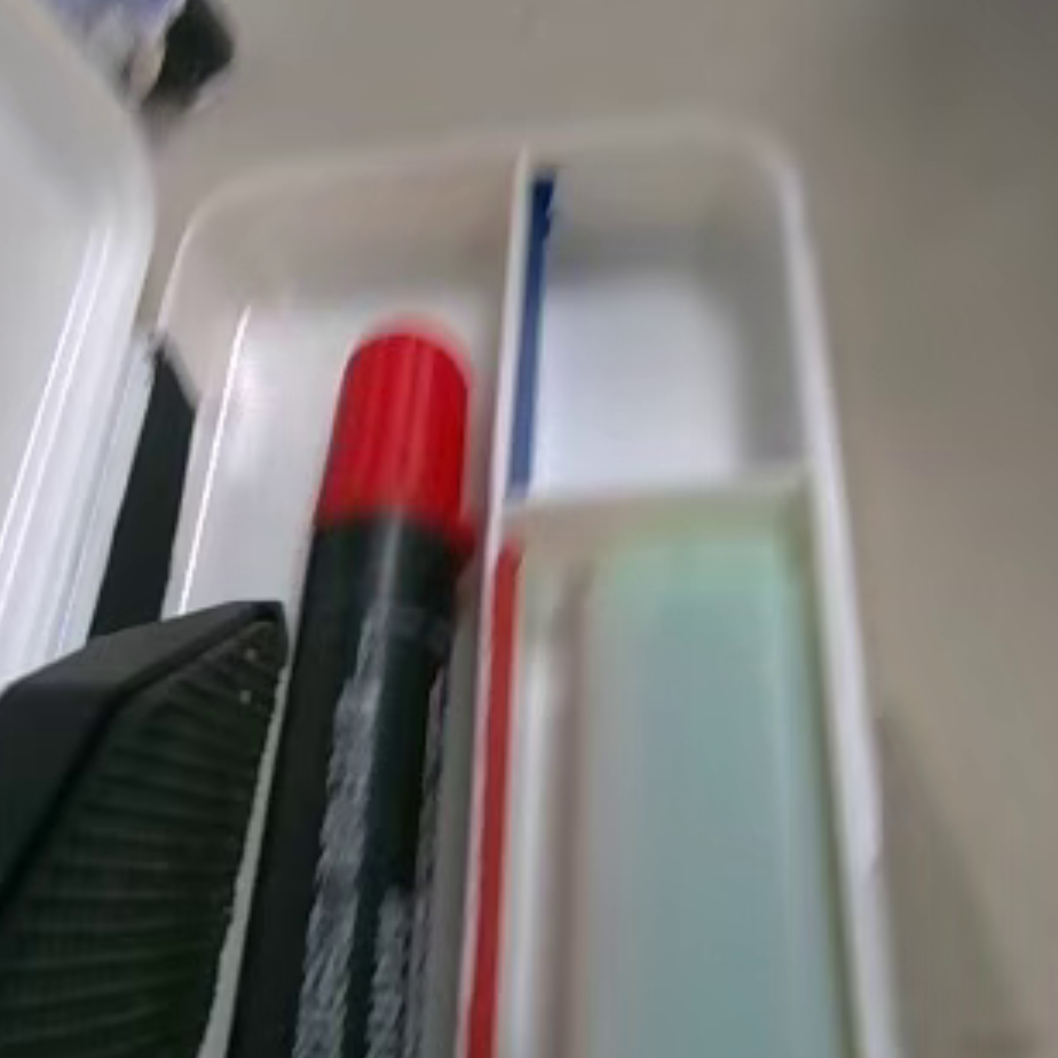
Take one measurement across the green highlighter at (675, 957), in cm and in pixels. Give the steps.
True size: about 2.9 cm
Edge pixels: (569, 960), (840, 953)
Size in the image = sqrt((840 - 569)^2 + (960 - 953)^2) = 271 px
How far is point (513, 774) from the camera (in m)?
0.16
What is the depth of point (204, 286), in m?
0.21
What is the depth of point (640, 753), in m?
0.16
